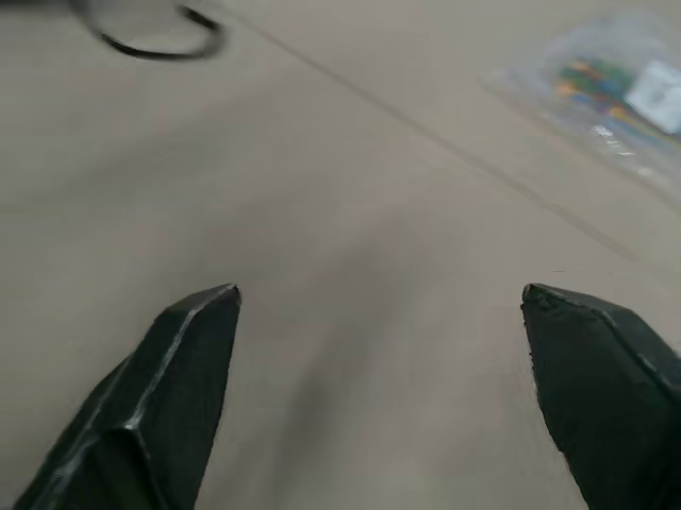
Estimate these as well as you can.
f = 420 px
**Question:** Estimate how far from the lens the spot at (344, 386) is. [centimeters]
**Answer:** 13.4cm

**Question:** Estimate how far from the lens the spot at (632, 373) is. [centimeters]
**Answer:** 6.3cm

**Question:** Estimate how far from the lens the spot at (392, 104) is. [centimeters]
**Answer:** 25.3cm

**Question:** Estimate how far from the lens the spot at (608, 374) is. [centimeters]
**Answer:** 6.7cm

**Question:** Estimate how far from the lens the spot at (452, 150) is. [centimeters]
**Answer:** 24.3cm

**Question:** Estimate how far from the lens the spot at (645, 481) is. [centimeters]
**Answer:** 6.0cm

